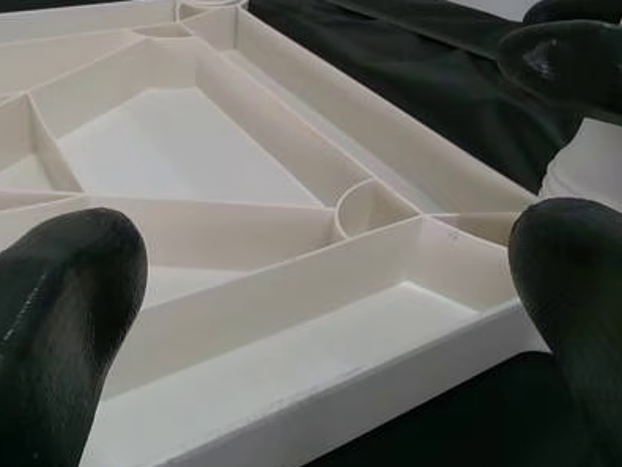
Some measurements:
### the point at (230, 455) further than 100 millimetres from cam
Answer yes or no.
Yes

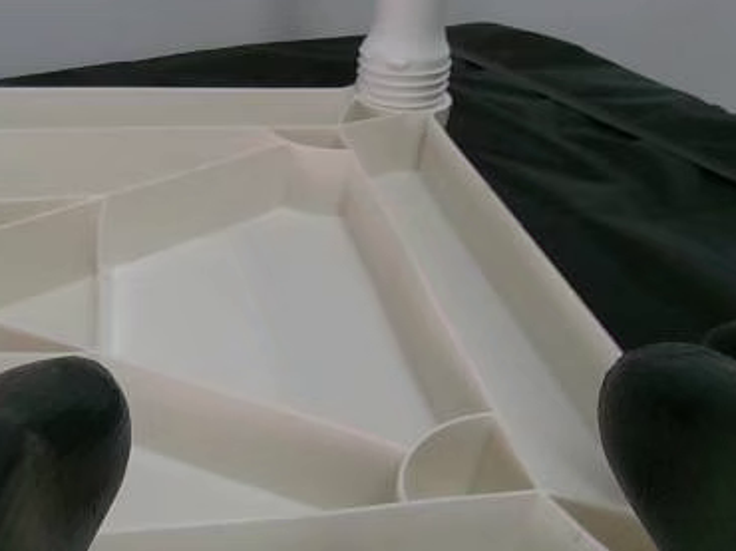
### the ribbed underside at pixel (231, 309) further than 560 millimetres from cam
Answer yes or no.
No

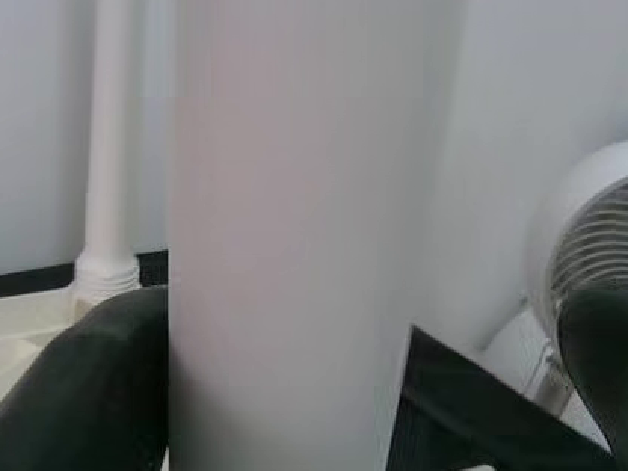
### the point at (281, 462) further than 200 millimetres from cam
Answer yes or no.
No

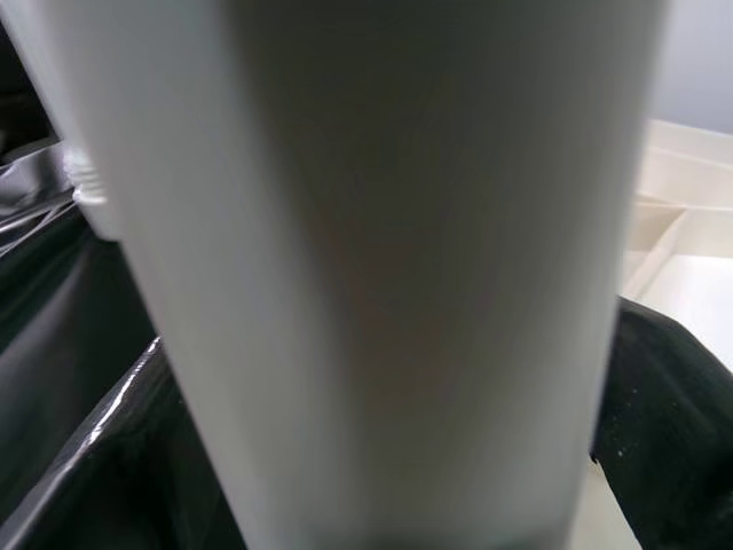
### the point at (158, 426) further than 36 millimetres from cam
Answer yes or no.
Yes

